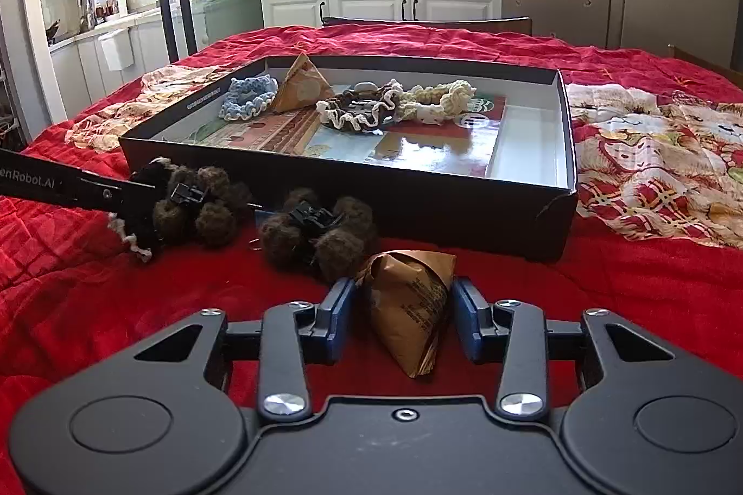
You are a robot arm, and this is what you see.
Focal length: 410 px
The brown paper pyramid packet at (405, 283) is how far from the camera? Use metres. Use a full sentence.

The estimated depth of the brown paper pyramid packet at (405, 283) from the camera is 0.13 meters.

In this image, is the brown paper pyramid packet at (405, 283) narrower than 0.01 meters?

No.

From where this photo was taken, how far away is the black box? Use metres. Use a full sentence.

From the viewpoint of this photo, the black box is 0.18 meters away.

